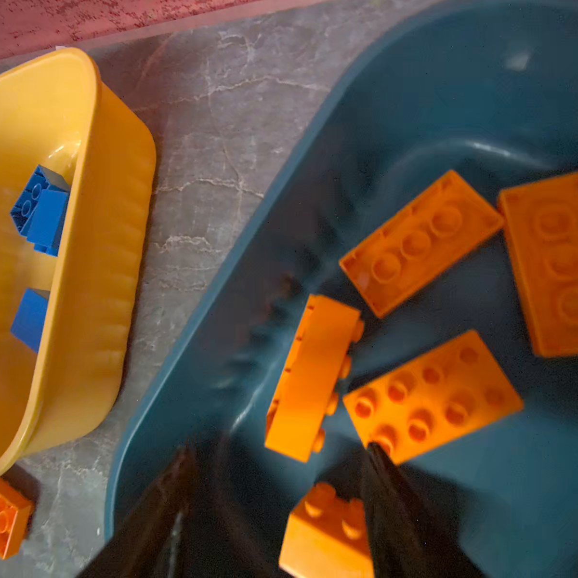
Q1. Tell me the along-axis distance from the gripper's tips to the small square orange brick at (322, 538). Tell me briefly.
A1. It's 8 millimetres.

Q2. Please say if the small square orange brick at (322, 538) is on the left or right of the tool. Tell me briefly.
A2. Right, I think.

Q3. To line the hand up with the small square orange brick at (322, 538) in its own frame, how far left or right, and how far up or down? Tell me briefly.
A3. It's 20 millimetres to the right and 52 millimetres down.

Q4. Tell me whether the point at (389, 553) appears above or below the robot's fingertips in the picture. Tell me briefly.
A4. The point at (389, 553) appears below the robot's fingertips in the picture.

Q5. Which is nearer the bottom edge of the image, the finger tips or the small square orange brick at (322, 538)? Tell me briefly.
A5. The small square orange brick at (322, 538) is nearer the bottom of the image than the finger tips.

